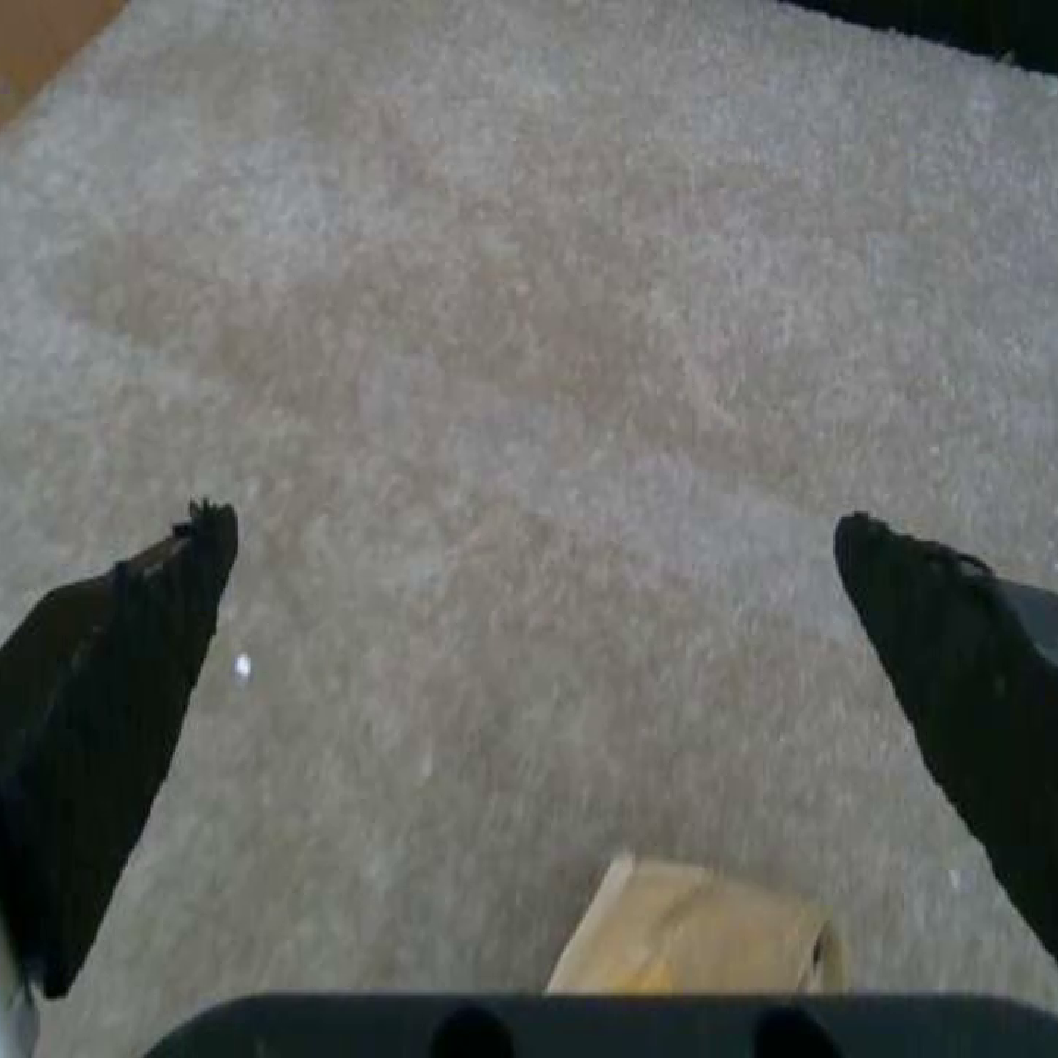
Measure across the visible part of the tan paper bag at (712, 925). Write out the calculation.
Physical span ≈ 6.4 cm
Edges: (579, 925), (830, 925)
Span in the image = 830 − 579 = 251 px
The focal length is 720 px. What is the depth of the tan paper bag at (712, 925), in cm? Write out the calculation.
Depth = focal length × physical span ÷ span in the image = 720 × 6.4 ÷ 251 = 18.4 cm
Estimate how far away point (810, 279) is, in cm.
39.7
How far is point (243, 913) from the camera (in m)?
0.241
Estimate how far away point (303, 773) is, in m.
0.263
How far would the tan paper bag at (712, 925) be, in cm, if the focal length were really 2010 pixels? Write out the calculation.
Depth = focal length × physical span ÷ span in the image = 2010 × 6.4 ÷ 251 = 51.3 cm
